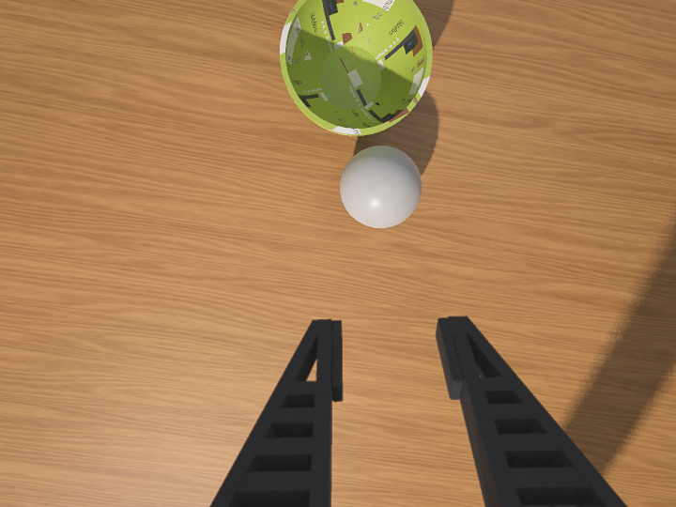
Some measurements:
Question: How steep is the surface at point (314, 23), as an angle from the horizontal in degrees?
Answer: approximately 65°

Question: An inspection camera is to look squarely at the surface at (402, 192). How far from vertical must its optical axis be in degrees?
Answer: approximately 24°

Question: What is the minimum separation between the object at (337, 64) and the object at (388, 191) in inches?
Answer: approximately 0.4 inches

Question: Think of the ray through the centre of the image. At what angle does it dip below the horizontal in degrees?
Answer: approximately 83°

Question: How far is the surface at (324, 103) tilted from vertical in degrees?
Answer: approximately 42°

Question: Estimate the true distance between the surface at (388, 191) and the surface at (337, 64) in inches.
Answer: approximately 5.1 inches

